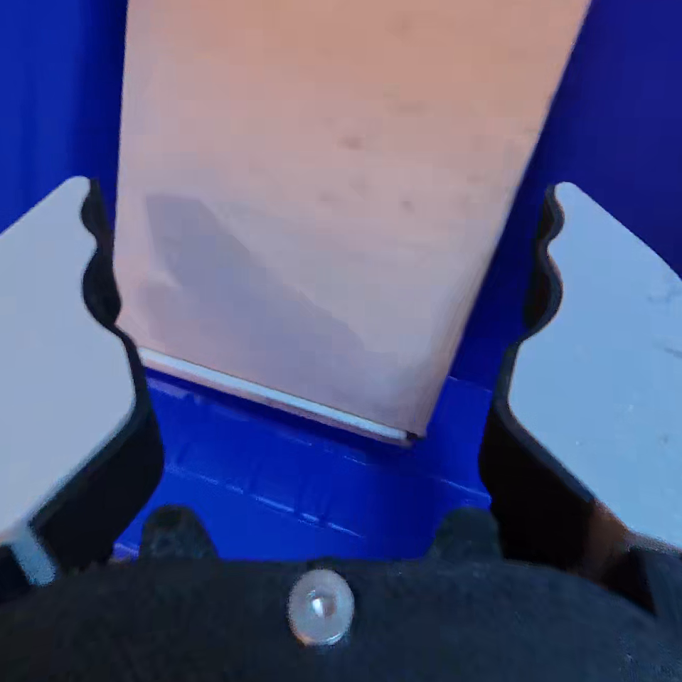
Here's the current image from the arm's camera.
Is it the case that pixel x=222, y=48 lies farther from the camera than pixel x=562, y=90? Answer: No
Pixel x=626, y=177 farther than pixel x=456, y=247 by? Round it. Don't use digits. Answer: Three centimetres
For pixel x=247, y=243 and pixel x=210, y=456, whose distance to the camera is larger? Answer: Pixel x=210, y=456
